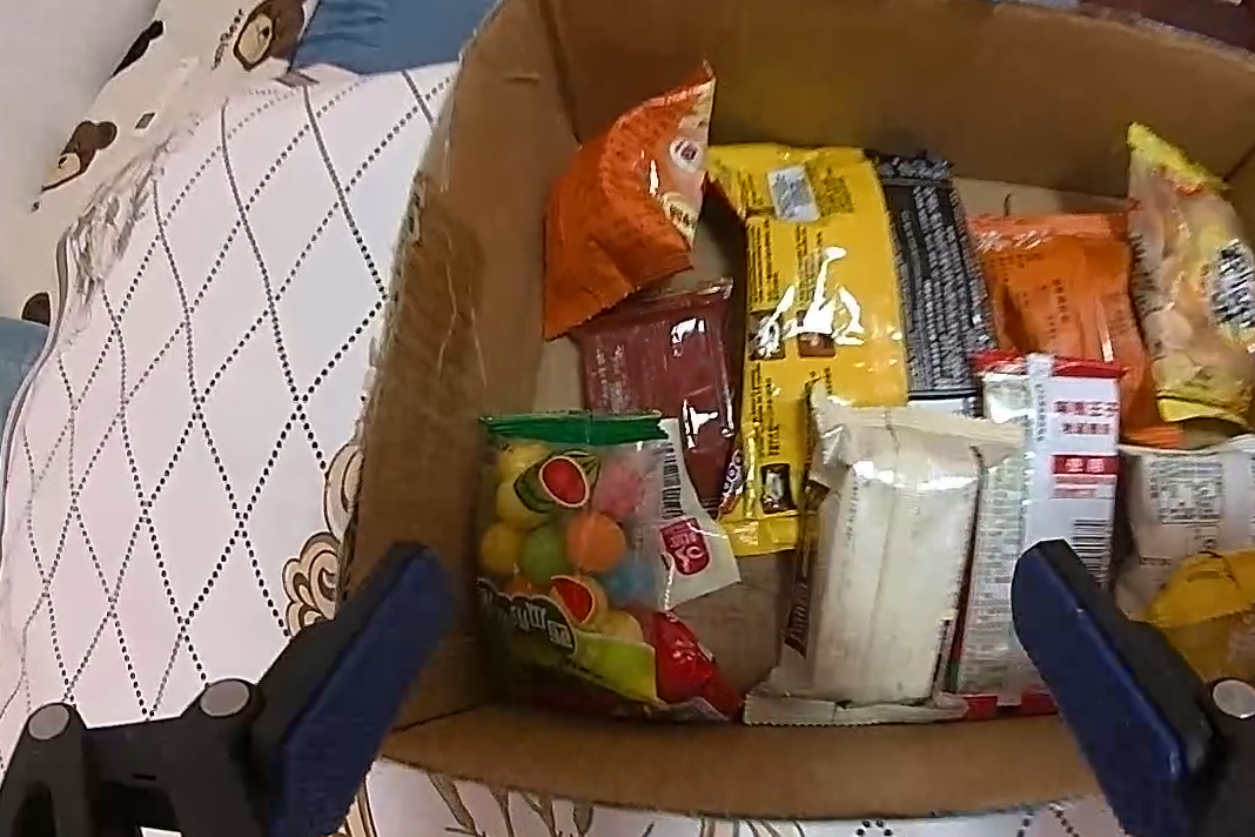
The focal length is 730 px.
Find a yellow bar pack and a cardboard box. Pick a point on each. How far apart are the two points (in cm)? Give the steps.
Yellow bar pack: at (821, 306), depth ≈ 24.9 cm
Cardboard box: at (1029, 93), depth ≈ 26.5 cm
Difference in the image plane ≈ 12.5 cm
Depth difference = 26.5 - 24.9 = 1.6 cm
Distance = √(difference in the image plane² + depth difference²) = √(12.5² + 1.6²) = 12.6 cm
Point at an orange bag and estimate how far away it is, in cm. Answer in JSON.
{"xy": [625, 205], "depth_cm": 24.1}
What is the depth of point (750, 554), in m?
0.242
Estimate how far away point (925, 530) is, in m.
0.215
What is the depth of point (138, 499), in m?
0.252
